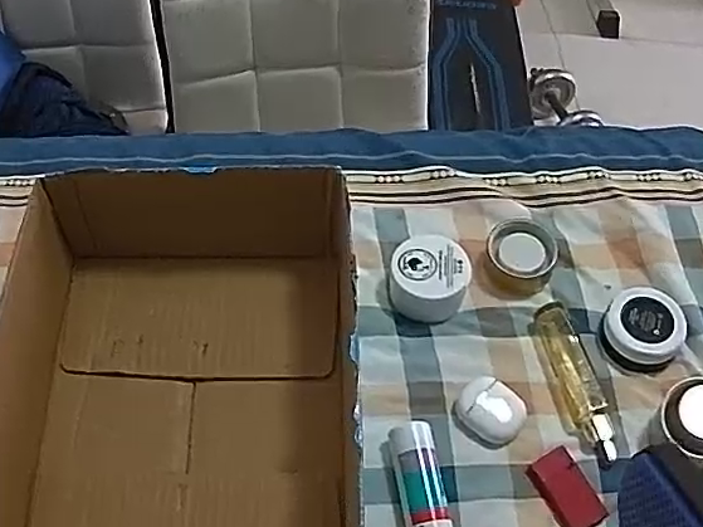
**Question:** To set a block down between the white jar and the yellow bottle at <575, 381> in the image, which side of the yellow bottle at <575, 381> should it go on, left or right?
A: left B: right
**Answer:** A

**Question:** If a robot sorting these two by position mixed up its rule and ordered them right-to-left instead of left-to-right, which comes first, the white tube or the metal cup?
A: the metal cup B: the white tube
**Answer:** A

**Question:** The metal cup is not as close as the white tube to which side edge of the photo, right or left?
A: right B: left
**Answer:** B

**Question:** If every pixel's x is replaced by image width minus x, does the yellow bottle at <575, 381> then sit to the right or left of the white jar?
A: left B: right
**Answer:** A

